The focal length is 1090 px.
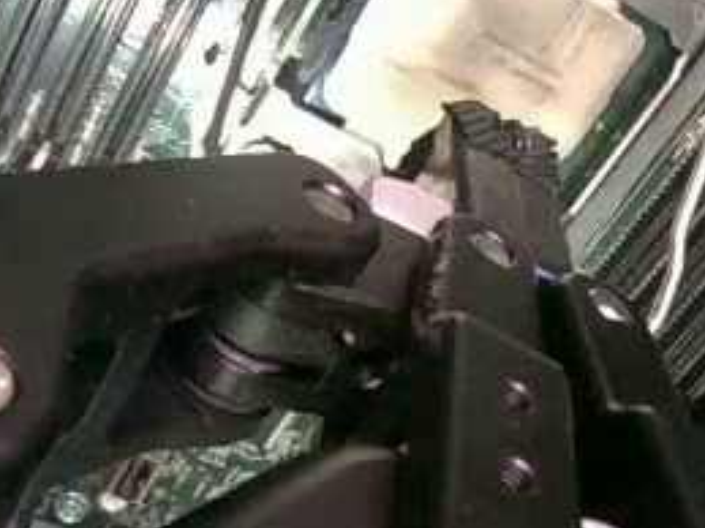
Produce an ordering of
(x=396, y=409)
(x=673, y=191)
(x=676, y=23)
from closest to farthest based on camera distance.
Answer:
1. (x=396, y=409)
2. (x=676, y=23)
3. (x=673, y=191)

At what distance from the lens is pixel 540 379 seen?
0.097m

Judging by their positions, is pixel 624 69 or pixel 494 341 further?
pixel 624 69

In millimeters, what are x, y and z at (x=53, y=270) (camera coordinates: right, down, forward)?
(-23, 0, 83)

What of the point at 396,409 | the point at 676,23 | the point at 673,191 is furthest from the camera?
the point at 673,191

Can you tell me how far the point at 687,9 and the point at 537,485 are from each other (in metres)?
0.114

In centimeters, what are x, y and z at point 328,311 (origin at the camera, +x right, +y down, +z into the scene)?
(-0.2, 0.5, 10.9)

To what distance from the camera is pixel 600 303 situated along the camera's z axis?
12.8cm

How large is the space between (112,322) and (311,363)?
0.089ft

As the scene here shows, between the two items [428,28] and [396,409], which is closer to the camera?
[396,409]

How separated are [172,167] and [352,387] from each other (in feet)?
0.099

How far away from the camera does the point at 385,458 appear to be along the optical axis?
0.286ft

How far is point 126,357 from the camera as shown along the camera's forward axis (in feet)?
0.330

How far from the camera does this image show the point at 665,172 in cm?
19.6

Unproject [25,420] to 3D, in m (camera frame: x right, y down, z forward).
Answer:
(-0.021, 0.010, 0.070)

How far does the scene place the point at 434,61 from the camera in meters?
0.177

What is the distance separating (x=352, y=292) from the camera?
0.367 ft

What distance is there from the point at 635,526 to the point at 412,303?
34 mm

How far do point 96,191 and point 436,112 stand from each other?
96mm

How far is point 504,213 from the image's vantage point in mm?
137

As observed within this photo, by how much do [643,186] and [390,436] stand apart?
0.118 m

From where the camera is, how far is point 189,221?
97 millimetres

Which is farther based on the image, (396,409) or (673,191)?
(673,191)
